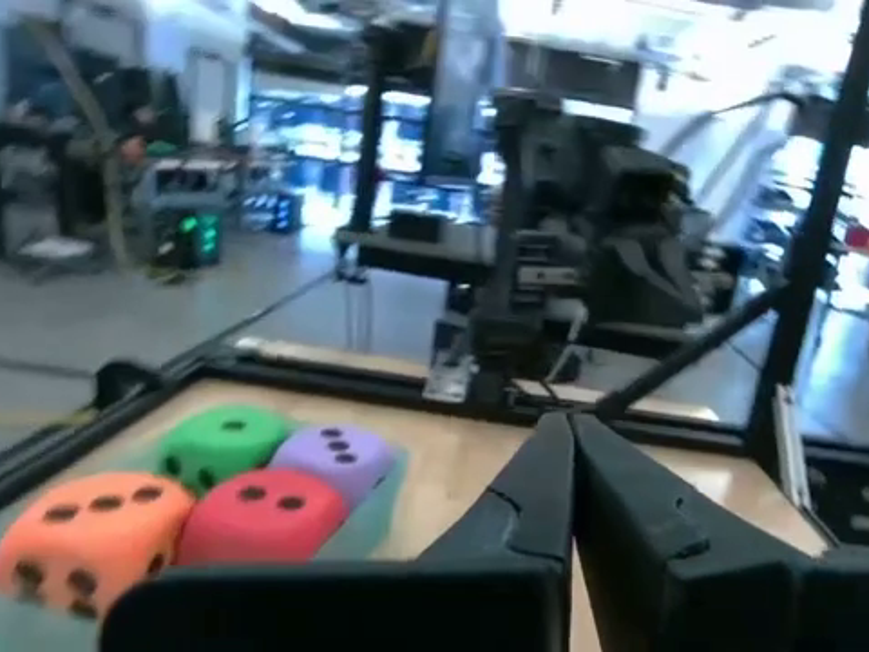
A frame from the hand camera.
Which way must the camera pan, left or right, for the red die at 265,518 to leave the frame without ever passing the middle?
A. left
B. right
-> B. right
If you pull the red die at 265,518 toward the centre of the photo, on which side of it are you, right or left?
A. right
B. left
-> A. right
